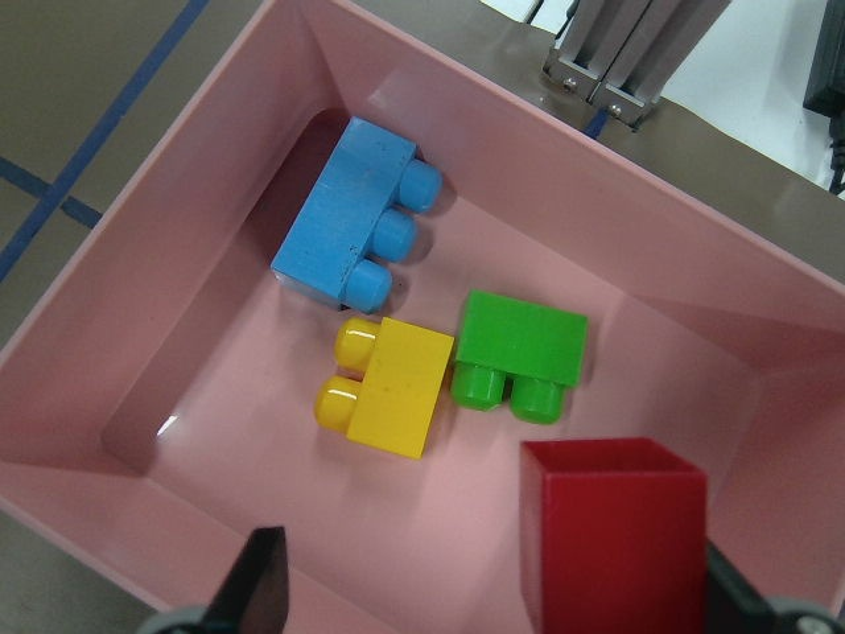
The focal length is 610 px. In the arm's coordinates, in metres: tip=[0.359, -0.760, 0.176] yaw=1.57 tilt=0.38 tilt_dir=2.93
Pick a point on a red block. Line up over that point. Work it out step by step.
Red block: pixel (611, 514)
Spot straight below the gripper: (424, 508)
Offset right in the image ≈ 0.024 m
Offset up in the image ≈ 0.007 m
Image right, in the arm's axes = (cos(yaw), sin(yaw)) = (cos(1.57), sin(1.57)) = (0.001, 1.000)
Image up, in the arm's axes = (-sin(yaw), cos(yaw)) = (-1.000, 0.001)
Move = offset right * image right + offset up * image up = 0.024 * (0.001, 1.000) + 0.007 * (-1.000, 0.001) = (-0.007, 0.024) m
Goal = tip + move = (0.359, -0.760) + (-0.007, 0.024) = (0.352, -0.736) m
Length of the move = sqrt((-0.007)^2 + 0.024^2) = 0.025 m
Lined up before moving (within 0.02 m)? 0.025 >= 0.02, so no
